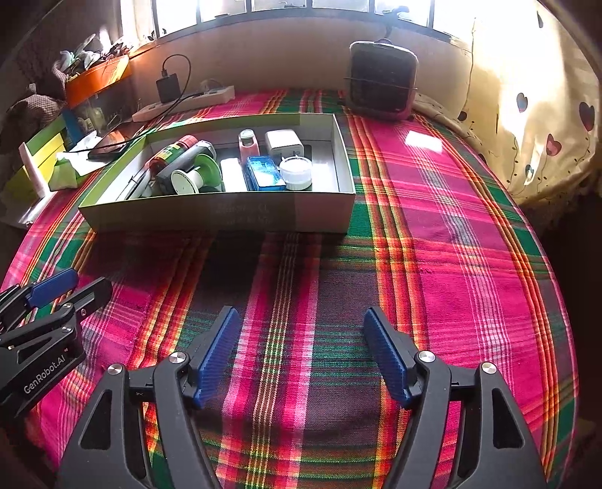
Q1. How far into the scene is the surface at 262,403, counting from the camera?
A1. Roughly 9.5 centimeters from the viewpoint.

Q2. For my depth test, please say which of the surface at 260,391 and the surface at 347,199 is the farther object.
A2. The surface at 347,199, I'd say.

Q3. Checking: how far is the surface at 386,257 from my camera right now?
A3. The surface at 386,257 sits about 14.8 centimeters away.

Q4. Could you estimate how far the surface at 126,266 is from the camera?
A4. The depth is 14.4 centimeters.

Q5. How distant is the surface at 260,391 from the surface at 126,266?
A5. Just about 13.8 centimeters.

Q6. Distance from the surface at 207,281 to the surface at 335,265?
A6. It's about 8.2 centimeters.

